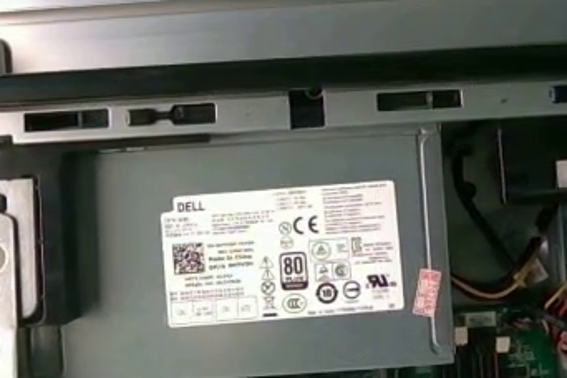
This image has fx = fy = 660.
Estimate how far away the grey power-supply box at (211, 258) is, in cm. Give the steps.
True size ≈ 12.1 cm
Edge pixels: (76, 267), (445, 243)
Size in pixels = sqrt((445 - 76)^2 + (267 - 243)^2) = 370 px
Distance from the camera = focal length * true size / size in pixels = 660 * 12.1 / 370 = 21.6 cm
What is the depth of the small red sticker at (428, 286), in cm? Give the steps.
True size ≈ 1.5 cm
Edge pixels: (423, 316), (431, 270)
Size in pixels = sqrt((431 - 423)^2 + (316 - 270)^2) = 47 px
Distance from the camera = focal length * true size / size in pixels = 660 * 1.5 / 47 = 21.1 cm
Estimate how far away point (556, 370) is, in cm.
35.5
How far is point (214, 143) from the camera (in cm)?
21.6
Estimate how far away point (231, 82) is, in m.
0.206
